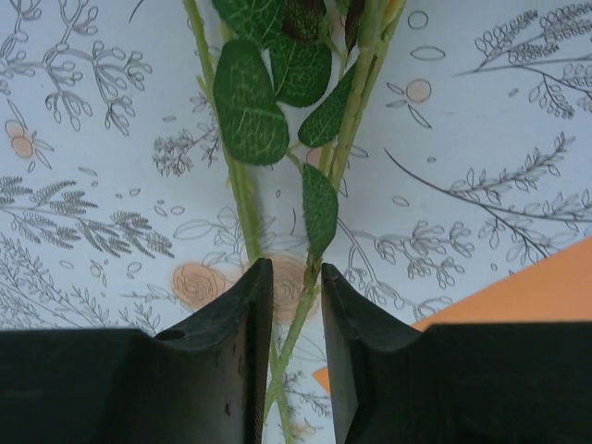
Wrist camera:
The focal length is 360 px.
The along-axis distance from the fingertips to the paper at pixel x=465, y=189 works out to 0.018 metres.
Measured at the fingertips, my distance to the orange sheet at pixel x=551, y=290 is 0.106 metres.
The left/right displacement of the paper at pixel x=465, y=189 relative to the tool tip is 0.065 metres to the right.
